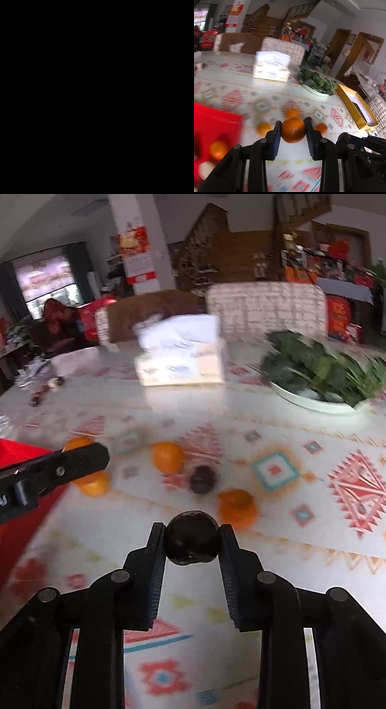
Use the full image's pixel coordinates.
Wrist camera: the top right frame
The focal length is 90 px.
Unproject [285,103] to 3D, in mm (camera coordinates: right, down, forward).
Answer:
(-14, 24, 282)

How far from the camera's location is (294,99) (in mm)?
313

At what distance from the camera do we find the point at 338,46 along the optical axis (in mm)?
2697

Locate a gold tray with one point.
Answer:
[356, 106]

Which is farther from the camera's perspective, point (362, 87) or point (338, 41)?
point (338, 41)

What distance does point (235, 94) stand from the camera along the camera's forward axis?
237mm

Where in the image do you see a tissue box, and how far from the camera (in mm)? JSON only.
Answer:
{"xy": [272, 66], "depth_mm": 325}

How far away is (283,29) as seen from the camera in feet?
7.187

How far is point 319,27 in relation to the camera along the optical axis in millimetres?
3428

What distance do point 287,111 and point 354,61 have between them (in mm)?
2986

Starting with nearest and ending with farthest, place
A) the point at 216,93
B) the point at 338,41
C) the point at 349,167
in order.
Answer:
the point at 349,167 → the point at 216,93 → the point at 338,41

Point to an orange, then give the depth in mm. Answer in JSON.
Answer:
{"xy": [293, 130], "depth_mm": 104}

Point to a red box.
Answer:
[205,121]

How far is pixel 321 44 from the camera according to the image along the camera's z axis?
324.0cm

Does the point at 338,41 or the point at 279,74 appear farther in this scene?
the point at 338,41

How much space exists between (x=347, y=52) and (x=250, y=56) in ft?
9.215

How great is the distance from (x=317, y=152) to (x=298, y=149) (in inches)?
5.25

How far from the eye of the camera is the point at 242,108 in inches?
8.45

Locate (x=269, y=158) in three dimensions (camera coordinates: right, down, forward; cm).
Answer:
(-1.8, 5.2, 6.3)

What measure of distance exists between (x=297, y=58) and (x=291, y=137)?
0.846 metres

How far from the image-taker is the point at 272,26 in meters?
2.788
